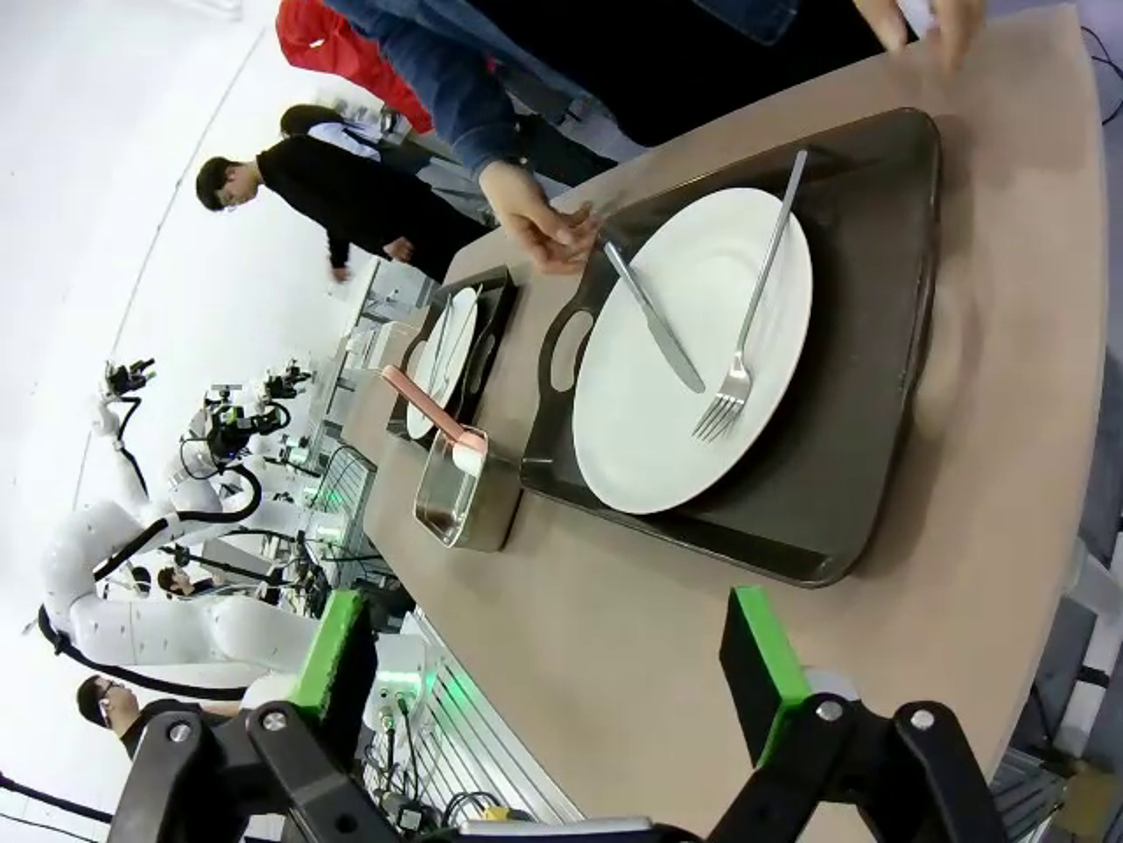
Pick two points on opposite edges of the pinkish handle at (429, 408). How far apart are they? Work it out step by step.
True size ≈ 10.9 cm
Endpoints: (385, 367), (460, 436)
Apparent size = sqrt((460 - 385)^2 + (436 - 367)^2) = 102 px
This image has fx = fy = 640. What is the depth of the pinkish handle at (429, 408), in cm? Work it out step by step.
Distance from the camera = focal length * true size / apparent size = 640 * 10.9 / 102 = 68.4 cm
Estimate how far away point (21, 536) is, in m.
3.434
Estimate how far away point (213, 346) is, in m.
4.260
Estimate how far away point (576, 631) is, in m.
0.497
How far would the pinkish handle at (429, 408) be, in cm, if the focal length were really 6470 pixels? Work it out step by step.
Distance from the camera = focal length * true size / apparent size = 6470 * 10.9 / 102 = 691.4 cm
